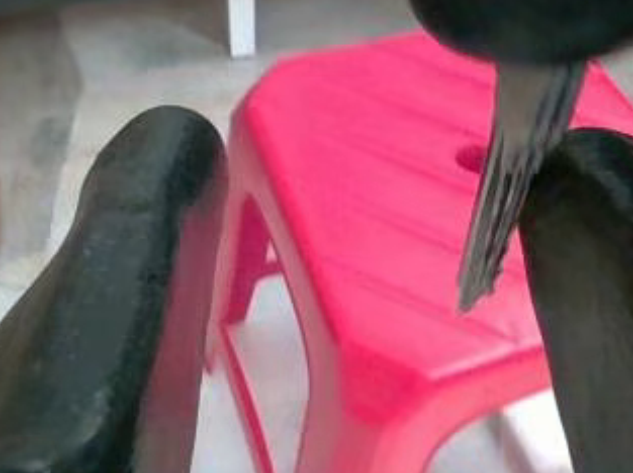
Taking depth into account, what's the distance between the metal key blade at (510, 180) and pixel (334, 195)? Round it. Tell me briefly.
17 inches or so.
Camera-to-metal key blade at (510, 180) range? Round it. Tell me briefly.
Looks like 4 inches.
Measure the straight-line distance from pixel (403, 387) to pixel (447, 132). Round it. Tell me briefly.
~7 inches
Pixel (326, 318) to pixel (449, 405), how far? Round it. Tell me briefly.
Just about 3 inches.
Camera distance of pixel (9, 188)? Round it. Answer in a sentence.
That's 42 inches.
What's the camera depth reading for pixel (403, 387)? Round it. Tell me briefly.
About 18 inches from the camera.
From the camera's point of view, is pixel (326, 318) or pixel (49, 279) farther away? Tell me briefly.
Farther: pixel (326, 318)
how about pixel (447, 132), is it farther than 43 inches from the camera
no
